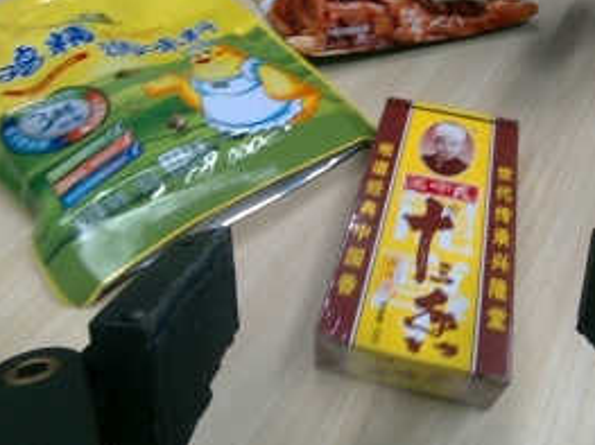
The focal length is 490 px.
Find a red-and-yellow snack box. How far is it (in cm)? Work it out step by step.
Location: (415, 324)
Edge pixels: (346, 226), (513, 268)
Span in pixels = √((513 − 346)² + (268 − 226)²) = 172 px
Real span ≈ 5.7 cm
Distance = focal length × real span / span in pixels = 490 × 5.7 / 172 = 16.2 cm
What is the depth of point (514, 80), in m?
0.273
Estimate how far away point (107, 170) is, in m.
0.181
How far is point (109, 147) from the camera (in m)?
0.186
